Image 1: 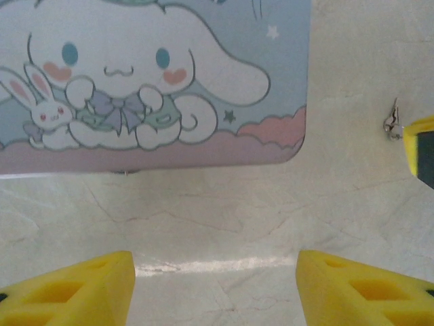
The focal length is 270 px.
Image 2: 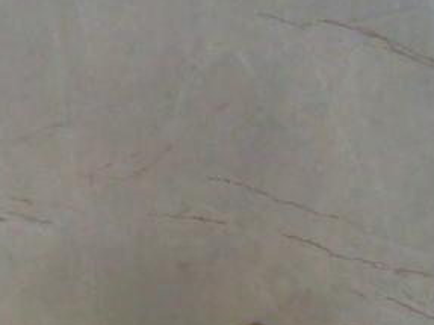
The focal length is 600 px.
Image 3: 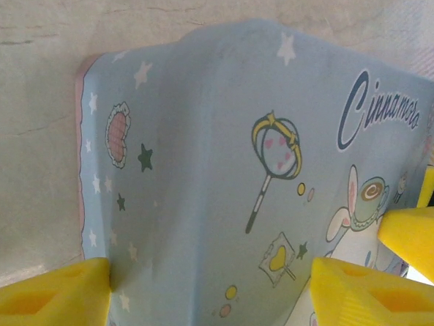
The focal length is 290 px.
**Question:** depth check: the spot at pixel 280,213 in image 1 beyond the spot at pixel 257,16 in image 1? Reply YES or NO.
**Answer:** YES

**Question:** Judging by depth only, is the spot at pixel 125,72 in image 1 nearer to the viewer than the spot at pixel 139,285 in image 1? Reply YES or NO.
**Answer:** YES

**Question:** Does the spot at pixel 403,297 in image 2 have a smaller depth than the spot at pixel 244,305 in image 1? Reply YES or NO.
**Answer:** YES

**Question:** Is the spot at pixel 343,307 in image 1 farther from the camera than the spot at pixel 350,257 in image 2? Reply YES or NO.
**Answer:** NO

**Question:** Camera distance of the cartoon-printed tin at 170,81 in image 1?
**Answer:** 11.0 cm

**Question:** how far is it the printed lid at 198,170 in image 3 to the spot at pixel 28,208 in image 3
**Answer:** 7.4 cm

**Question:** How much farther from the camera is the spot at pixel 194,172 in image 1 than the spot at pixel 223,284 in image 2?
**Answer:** 9.9 cm

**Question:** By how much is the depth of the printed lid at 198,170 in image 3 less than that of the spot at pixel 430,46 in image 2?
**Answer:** 3.4 cm

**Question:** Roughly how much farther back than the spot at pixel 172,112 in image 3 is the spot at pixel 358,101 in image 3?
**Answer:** 3.0 cm

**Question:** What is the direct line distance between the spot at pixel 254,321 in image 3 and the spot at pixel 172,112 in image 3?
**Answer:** 6.5 cm

